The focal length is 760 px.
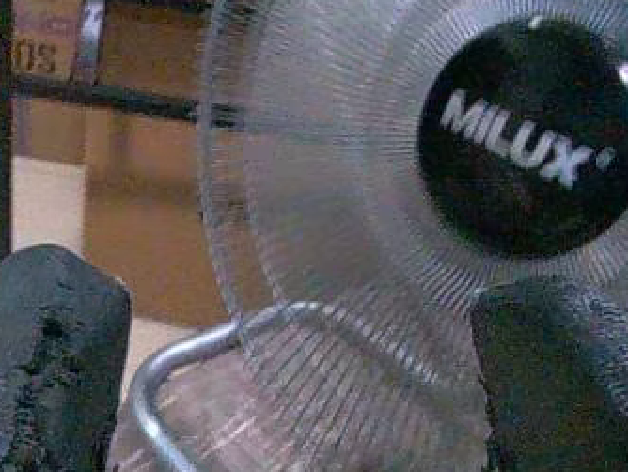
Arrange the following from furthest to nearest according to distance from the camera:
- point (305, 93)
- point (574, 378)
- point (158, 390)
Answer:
point (158, 390)
point (305, 93)
point (574, 378)

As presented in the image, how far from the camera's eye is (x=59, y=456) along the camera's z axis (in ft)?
0.21

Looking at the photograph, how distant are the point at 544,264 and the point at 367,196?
96 millimetres

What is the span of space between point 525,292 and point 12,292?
59 millimetres

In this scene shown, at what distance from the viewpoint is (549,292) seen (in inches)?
3.51

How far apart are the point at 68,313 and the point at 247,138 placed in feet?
0.97

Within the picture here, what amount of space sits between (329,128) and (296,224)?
0.05 m

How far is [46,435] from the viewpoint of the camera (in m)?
0.06

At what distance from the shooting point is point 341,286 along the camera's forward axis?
1.185ft

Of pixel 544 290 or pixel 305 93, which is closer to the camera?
pixel 544 290

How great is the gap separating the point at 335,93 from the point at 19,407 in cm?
27.7

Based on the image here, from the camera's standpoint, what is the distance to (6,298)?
79 millimetres

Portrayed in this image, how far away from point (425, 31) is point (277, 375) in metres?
0.21

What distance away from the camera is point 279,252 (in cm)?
37.9

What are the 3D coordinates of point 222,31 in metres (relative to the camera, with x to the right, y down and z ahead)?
(-0.046, -0.102, 0.378)

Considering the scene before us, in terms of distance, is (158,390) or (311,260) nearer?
(311,260)

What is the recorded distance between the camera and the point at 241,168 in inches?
14.90

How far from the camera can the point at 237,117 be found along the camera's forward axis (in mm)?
374

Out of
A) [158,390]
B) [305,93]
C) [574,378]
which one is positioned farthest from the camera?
[158,390]

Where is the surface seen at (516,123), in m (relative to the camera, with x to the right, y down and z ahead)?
(0.065, -0.037, 0.254)

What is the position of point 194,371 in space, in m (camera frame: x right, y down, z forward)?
(-0.091, 0.103, 0.581)

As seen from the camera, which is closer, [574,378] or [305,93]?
[574,378]

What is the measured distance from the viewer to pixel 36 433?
63 millimetres
